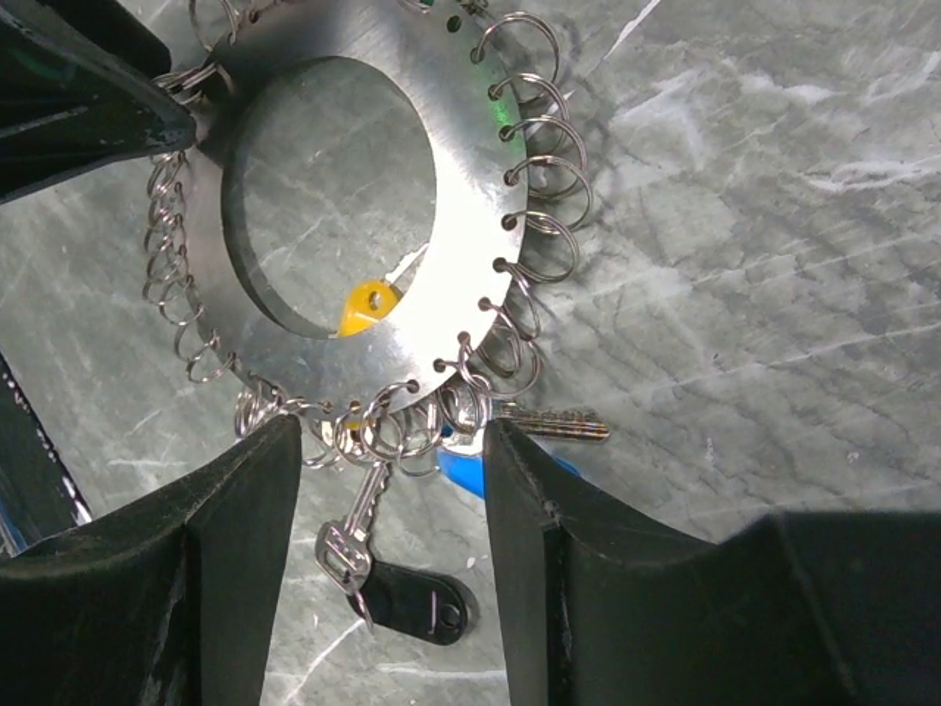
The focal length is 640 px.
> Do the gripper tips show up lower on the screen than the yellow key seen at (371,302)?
Yes.
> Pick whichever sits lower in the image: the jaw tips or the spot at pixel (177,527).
The spot at pixel (177,527).
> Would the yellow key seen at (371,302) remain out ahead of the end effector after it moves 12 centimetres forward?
No.
